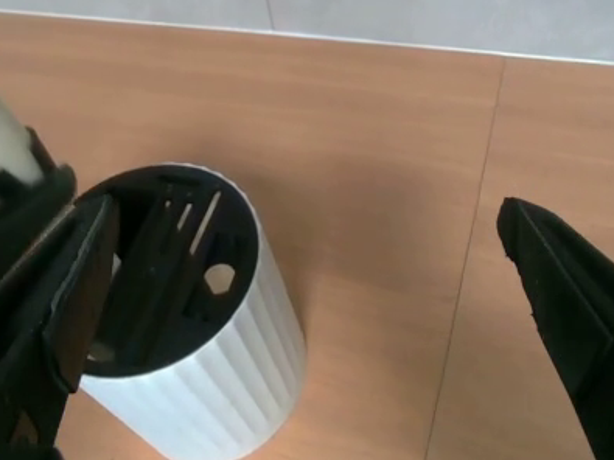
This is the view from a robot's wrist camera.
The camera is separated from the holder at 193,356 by 26.2 cm.
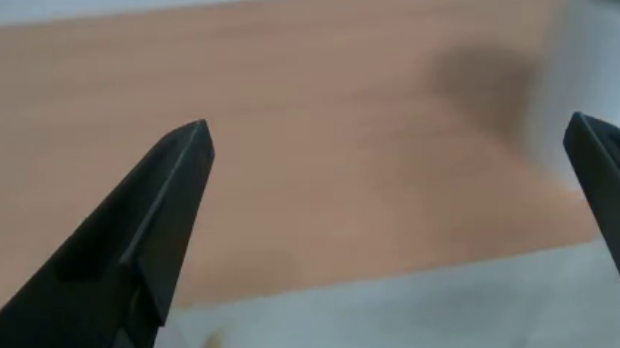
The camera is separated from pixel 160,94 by 60.3 cm.
